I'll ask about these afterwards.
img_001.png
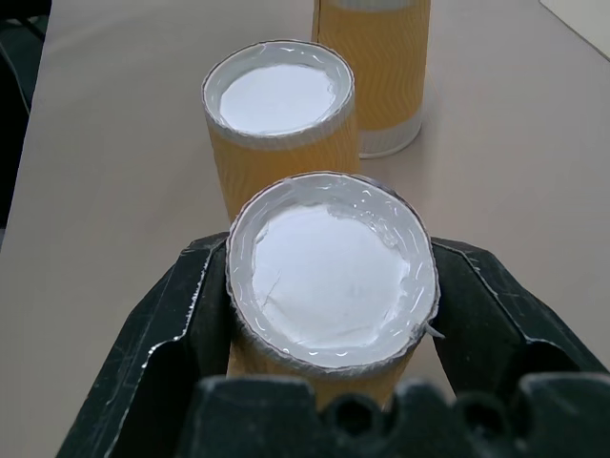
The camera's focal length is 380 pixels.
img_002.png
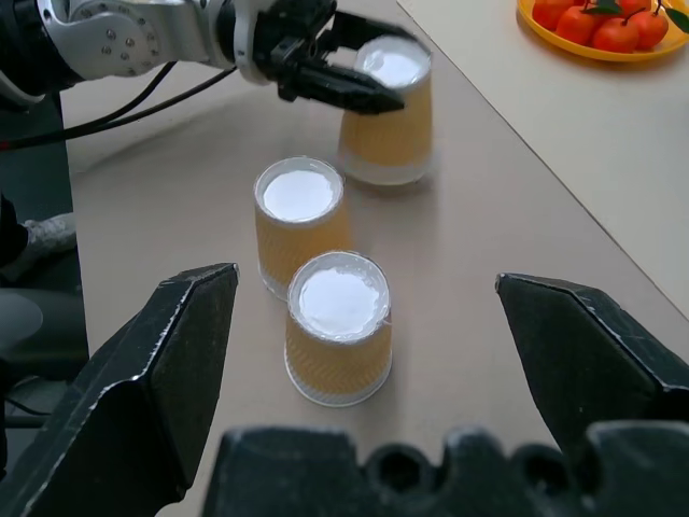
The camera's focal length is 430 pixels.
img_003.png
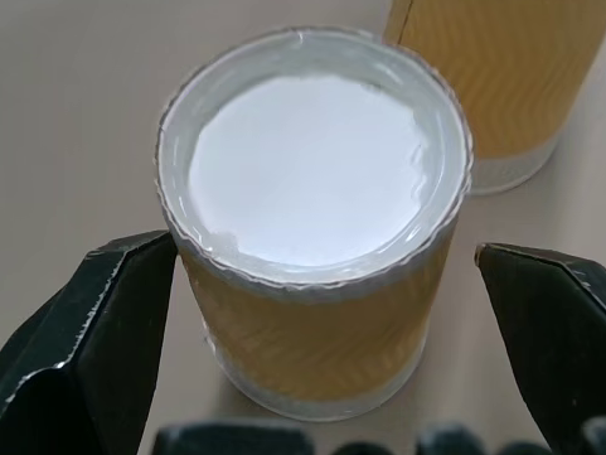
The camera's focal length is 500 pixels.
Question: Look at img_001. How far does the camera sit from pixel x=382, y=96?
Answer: 0.195m

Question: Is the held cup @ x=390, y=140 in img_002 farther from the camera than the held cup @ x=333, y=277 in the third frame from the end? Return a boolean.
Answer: True

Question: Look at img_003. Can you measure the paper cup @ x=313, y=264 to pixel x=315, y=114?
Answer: 0.034m

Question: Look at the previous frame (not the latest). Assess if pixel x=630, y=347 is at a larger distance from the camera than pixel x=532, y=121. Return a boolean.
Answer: False

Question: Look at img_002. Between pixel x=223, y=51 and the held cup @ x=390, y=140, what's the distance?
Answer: 0.133m

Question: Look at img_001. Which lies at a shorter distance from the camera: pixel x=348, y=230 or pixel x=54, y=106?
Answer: Pixel x=348, y=230

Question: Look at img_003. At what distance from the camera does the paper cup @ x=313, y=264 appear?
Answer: 0.086m

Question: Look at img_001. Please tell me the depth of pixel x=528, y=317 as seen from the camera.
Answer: 0.063m

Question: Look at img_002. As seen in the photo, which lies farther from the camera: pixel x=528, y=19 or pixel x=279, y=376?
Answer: Pixel x=528, y=19

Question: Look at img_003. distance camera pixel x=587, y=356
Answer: 0.070m

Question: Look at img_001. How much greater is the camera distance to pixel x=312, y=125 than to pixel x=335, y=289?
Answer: 0.039m

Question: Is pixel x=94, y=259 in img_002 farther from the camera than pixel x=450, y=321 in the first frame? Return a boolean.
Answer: True

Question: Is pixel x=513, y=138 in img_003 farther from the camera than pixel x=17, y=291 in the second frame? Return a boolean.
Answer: False

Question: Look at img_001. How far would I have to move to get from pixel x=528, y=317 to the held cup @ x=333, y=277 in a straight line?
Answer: 0.038m

